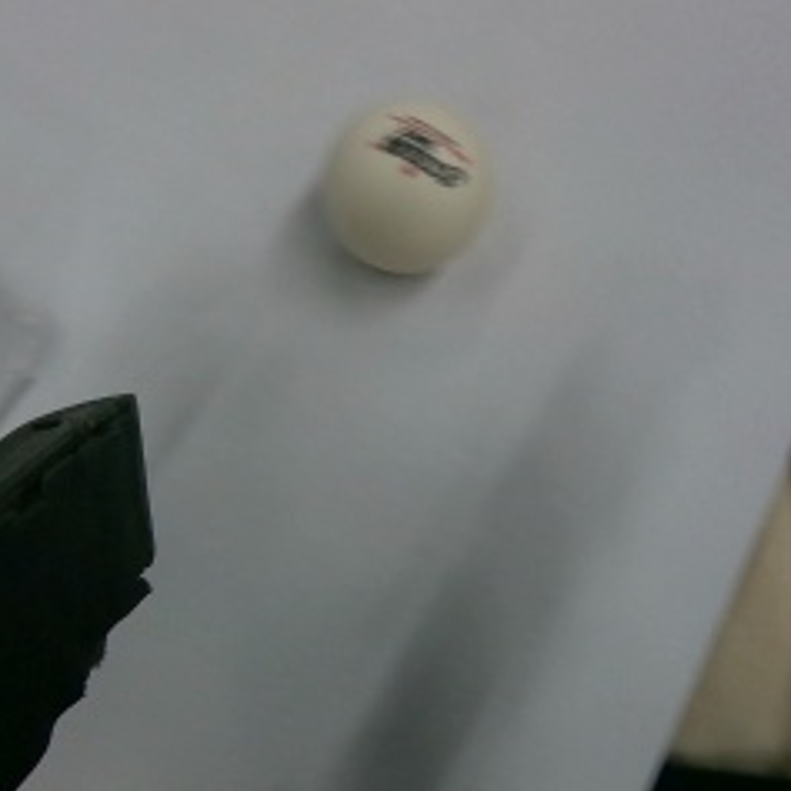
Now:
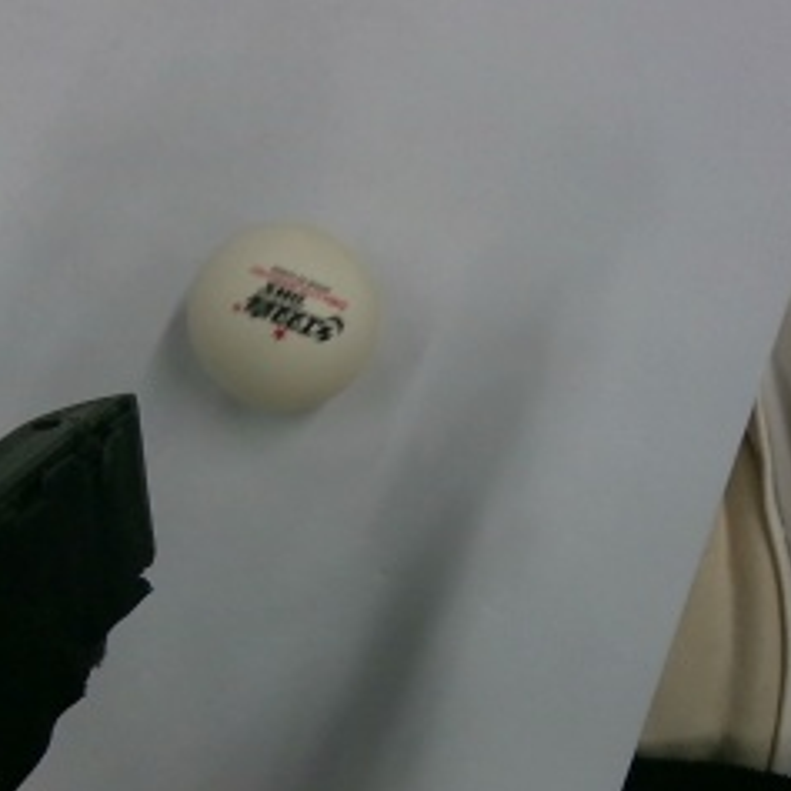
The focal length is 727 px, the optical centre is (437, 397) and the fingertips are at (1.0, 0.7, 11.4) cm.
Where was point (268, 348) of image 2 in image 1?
[398, 185]
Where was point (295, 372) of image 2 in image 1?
[418, 213]
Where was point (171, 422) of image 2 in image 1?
[289, 291]
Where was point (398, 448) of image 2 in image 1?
[490, 351]
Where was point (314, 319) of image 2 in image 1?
[442, 165]
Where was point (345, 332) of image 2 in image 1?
[468, 185]
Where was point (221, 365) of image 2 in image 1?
[348, 212]
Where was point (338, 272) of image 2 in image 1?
[466, 134]
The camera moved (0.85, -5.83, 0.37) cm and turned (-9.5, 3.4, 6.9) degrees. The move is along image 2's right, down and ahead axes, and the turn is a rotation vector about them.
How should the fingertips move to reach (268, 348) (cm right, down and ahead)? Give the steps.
Same point in image 1: (398, 185)
Lens distortion: small
With the camera's turn undone = (398, 185) rotated by (9.5, -3.4, -6.9) degrees = (316, 54)
Disparity in y = 54 − 348 = -294 px
Pixels from centre = 54 − 397 = -343 px
Depth = (focal length × move down − pixels from centre × move ahead) ÷ disparity = (727 × (-5.83) − (-343) × 0.37) ÷ (-294) = (-4238.41 − (-126.91)) ÷ (-294) = -4111.5 ÷ (-294) = 14.0 cm
Right of the camera = (x − centre x) × depth ÷ focal length = (268 − 437) × 14.0 ÷ 727 = -3.3 cm
Down from the camera = (y − centre y) × depth ÷ focal length = (348 − 397) × 14.0 ÷ 727 = -0.9 cm
Offset = (right, down, depth) − fingertips = (-3.3, -0.9, 14.0) − (1.0, 0.7, 11.4) = (-4.3, -1.6, 2.6) cm
Would closing now pinch that exact spot? no
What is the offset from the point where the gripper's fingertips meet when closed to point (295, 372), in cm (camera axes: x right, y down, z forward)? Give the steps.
Same point in image 1: (418, 213)
Lens distortion: small
With the camera's turn undone = (418, 213) rotated by (9.5, -3.4, -6.9) degrees = (341, 84)
Disparity in y = 84 − 372 = -288 px
Pixels from centre = 84 − 397 = -313 px
Depth = (focal length × move down − pixels from centre × move ahead) ÷ disparity = (727 × (-5.83) − (-313) × 0.37) ÷ (-288) = (-4238.41 − (-115.81)) ÷ (-288) = -4122.6 ÷ (-288) = 14.3 cm
Right of the camera = (x − centre x) × depth ÷ focal length = (295 − 437) × 14.3 ÷ 727 = -2.8 cm
Down from the camera = (y − centre y) × depth ÷ focal length = (372 − 397) × 14.3 ÷ 727 = -0.5 cm
Offset = (right, down, depth) − fingertips = (-2.8, -0.5, 14.3) − (1.0, 0.7, 11.4) = (-3.8, -1.2, 2.9) cm
Would closing now pinch that exact spot? no
